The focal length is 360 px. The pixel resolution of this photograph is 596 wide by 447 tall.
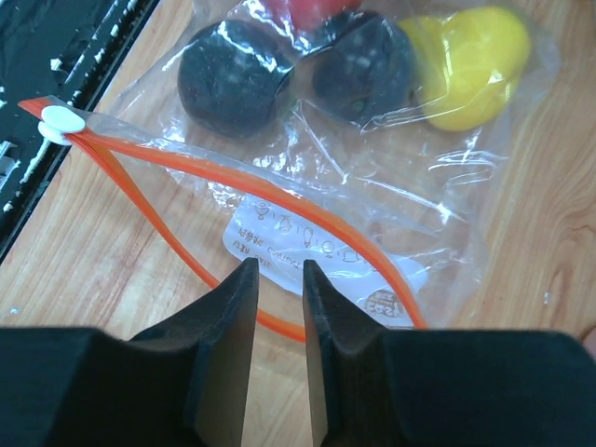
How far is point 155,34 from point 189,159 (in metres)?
0.136

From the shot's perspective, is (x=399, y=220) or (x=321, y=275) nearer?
(x=321, y=275)

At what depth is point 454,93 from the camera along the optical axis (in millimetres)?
219

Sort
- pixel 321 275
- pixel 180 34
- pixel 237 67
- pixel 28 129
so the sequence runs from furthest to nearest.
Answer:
pixel 180 34
pixel 28 129
pixel 237 67
pixel 321 275

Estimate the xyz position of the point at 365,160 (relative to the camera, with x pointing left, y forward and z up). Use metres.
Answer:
(-0.050, 0.261, 0.043)

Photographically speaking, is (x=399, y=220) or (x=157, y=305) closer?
(x=157, y=305)

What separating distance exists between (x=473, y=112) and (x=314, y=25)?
0.113m

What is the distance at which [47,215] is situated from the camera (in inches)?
8.59

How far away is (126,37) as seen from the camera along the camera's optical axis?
0.775ft

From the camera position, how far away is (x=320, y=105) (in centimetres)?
23.3

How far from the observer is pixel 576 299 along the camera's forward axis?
0.287 m

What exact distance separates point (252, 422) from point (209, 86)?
206mm

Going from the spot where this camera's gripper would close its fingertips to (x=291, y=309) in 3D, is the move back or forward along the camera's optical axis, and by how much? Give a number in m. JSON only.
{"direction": "forward", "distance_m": 0.093}

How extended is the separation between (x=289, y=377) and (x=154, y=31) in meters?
0.247

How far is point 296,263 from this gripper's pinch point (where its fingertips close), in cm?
9.5

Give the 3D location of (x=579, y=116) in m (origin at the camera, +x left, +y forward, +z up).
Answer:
(-0.240, 0.302, 0.088)

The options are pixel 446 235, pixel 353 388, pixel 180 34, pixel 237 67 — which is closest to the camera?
pixel 353 388

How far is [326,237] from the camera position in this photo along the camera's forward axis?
25.0 cm

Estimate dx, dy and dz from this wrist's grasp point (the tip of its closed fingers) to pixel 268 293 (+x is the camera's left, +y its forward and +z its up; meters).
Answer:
(0.011, 0.091, -0.029)

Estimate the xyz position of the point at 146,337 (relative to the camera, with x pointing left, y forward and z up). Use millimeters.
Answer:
(30, 73, -24)

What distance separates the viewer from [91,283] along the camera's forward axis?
0.220 metres

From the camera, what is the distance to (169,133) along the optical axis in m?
0.236

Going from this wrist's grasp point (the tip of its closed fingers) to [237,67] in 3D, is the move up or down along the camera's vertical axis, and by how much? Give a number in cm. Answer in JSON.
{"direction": "up", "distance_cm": 10.0}

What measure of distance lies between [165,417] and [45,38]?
0.264m

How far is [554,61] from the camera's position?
301mm

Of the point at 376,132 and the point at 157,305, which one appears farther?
the point at 376,132

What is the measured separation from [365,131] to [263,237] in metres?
0.107
